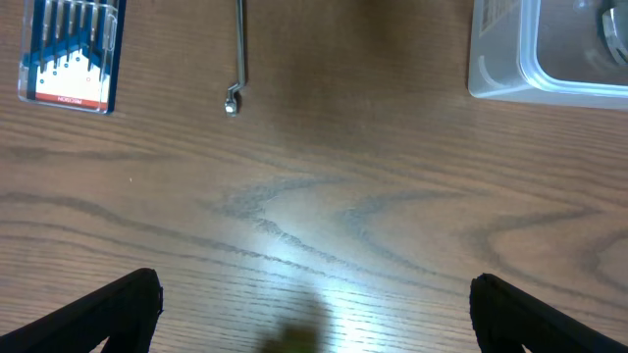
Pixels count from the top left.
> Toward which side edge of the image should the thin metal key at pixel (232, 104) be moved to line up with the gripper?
Right
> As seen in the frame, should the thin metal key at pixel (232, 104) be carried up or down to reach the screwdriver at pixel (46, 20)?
Up
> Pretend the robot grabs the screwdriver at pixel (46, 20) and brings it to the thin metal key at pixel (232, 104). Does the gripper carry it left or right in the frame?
Right
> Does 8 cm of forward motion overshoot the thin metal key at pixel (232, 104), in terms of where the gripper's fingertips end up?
No
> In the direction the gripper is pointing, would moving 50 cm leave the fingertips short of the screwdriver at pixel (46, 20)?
No
